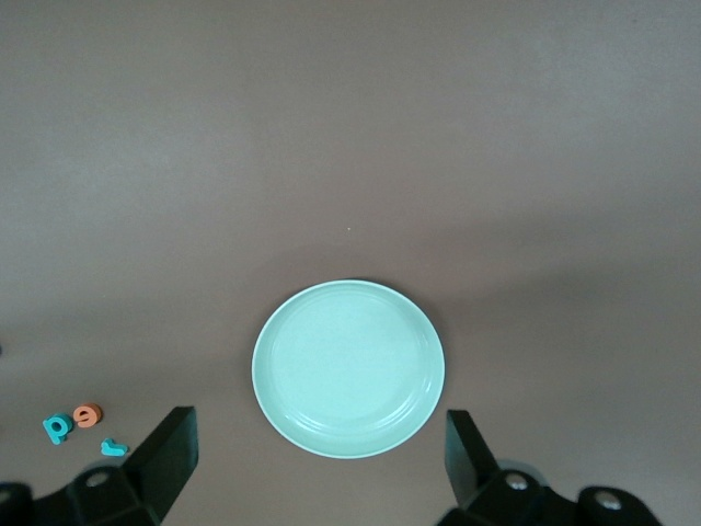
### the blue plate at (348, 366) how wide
19.8 cm

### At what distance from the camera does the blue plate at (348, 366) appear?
45.6 cm

